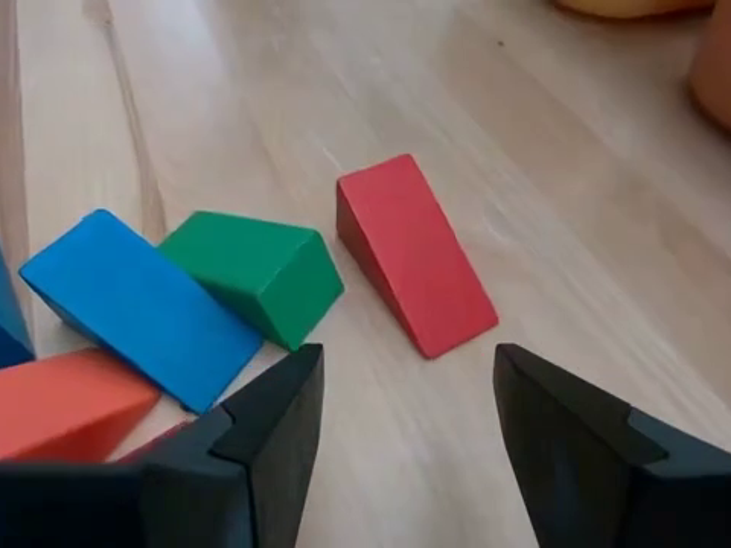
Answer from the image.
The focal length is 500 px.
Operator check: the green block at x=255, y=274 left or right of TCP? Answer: left
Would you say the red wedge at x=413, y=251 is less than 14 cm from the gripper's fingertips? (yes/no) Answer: yes
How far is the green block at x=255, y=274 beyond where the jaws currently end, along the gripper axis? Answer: ~3.9 cm
